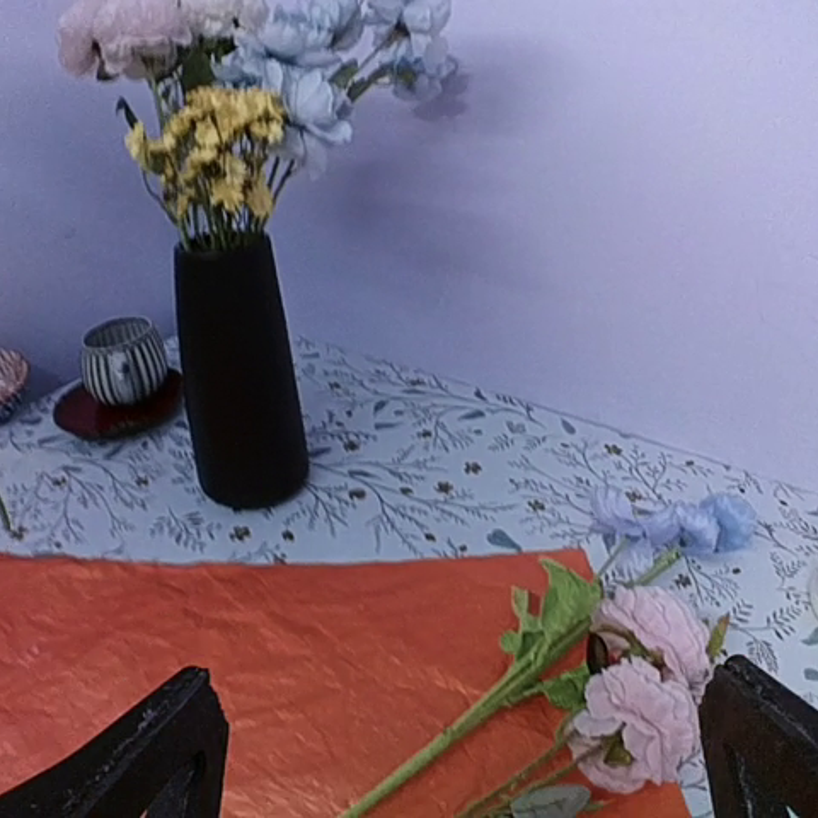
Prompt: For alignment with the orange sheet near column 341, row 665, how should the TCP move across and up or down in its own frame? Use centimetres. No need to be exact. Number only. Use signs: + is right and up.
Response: [-7, -20]

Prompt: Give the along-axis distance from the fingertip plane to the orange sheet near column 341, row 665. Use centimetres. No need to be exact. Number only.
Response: 17

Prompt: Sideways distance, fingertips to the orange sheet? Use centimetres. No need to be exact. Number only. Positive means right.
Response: -7

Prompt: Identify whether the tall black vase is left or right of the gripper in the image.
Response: left

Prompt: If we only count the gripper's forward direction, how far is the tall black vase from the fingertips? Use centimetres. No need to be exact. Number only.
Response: 31

